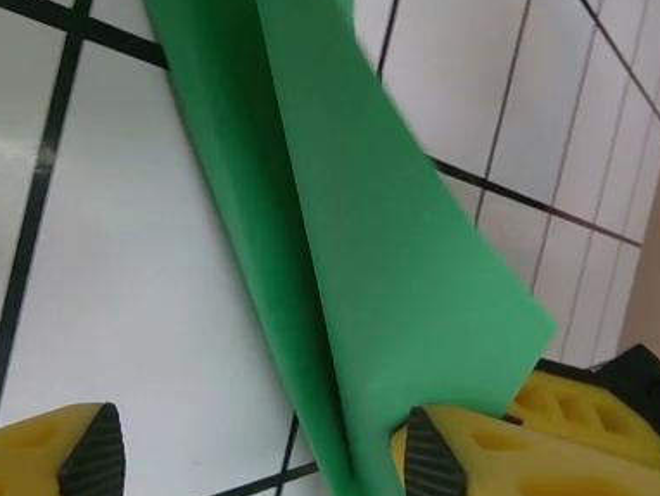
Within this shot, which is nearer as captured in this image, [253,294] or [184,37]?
[184,37]

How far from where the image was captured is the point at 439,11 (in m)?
0.213

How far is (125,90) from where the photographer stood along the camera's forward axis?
120 millimetres

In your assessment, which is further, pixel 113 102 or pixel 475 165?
pixel 475 165

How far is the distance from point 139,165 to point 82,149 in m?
0.014

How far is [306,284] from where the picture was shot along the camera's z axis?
0.564 feet

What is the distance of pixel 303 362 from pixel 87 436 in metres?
0.103

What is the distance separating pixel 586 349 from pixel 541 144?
0.784 ft

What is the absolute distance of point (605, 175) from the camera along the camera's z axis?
450 mm

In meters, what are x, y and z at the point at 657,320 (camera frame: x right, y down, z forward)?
(0.299, 0.065, 0.671)

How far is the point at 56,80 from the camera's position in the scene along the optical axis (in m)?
0.108

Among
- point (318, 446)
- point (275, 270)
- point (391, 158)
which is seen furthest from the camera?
point (318, 446)

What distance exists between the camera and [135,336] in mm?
139

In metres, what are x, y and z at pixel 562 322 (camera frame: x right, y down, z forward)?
(0.140, 0.044, 0.438)

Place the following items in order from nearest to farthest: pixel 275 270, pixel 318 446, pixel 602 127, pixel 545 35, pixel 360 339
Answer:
pixel 360 339 → pixel 275 270 → pixel 318 446 → pixel 545 35 → pixel 602 127

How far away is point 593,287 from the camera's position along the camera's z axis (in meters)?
0.493

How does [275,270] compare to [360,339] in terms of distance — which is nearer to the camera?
[360,339]

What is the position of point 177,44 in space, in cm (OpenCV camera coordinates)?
(-2.9, -3.9, 12.5)

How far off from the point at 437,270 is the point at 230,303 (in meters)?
0.059

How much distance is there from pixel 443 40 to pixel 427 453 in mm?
163

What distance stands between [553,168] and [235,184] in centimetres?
24.5

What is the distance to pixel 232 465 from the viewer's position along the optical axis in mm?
180

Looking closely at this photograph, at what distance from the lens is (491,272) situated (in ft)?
0.398
